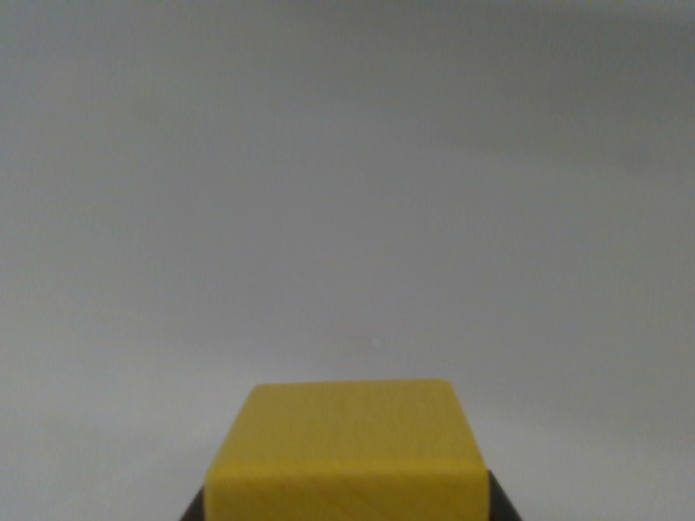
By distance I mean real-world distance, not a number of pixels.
| the spot at (480, 294)–the spot at (658, 361) distance | 9.7 centimetres. |
| Euclidean distance the spot at (636, 461) to the spot at (104, 452) | 28.4 centimetres. |
| viewer distance to the spot at (658, 361) | 34.4 centimetres. |
